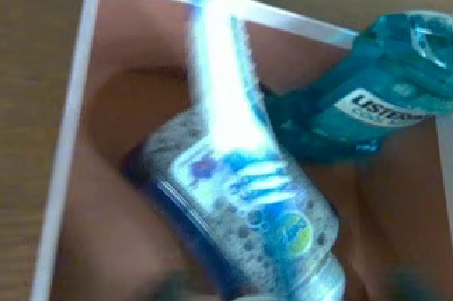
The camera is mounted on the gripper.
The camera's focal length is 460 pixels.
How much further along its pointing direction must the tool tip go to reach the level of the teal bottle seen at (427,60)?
approx. 115 mm
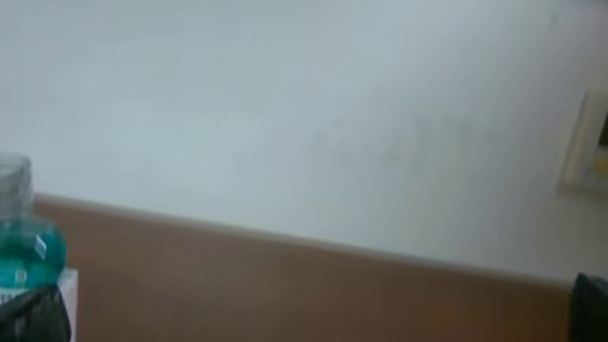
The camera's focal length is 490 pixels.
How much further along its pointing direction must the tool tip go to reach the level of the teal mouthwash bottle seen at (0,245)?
approx. 169 mm
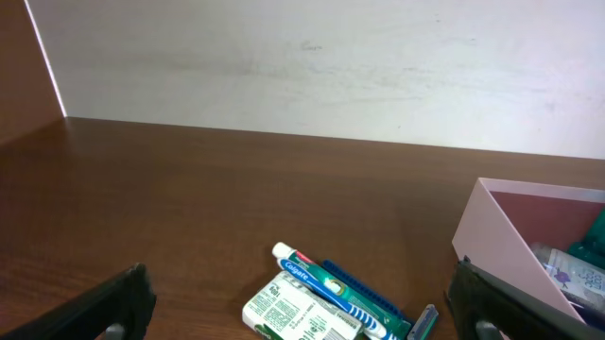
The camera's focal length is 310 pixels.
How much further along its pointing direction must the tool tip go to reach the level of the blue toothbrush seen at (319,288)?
approx. 131 mm
